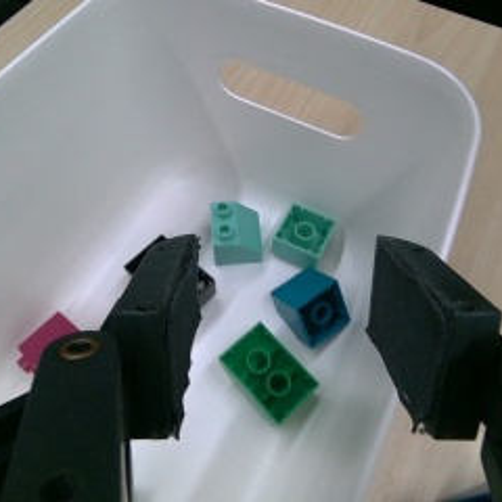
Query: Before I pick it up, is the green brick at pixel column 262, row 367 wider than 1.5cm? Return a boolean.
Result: true
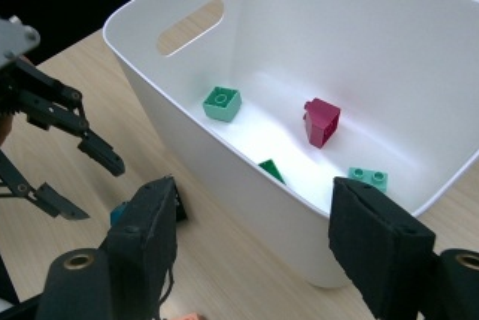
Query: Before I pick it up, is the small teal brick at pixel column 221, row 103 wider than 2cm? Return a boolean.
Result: true
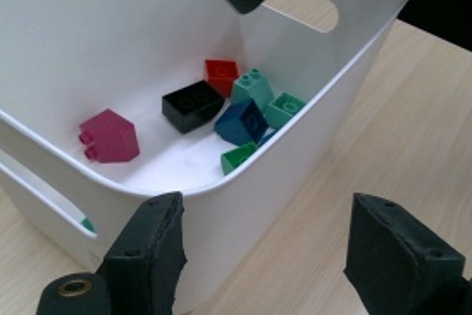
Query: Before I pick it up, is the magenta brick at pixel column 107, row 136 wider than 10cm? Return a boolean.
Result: false
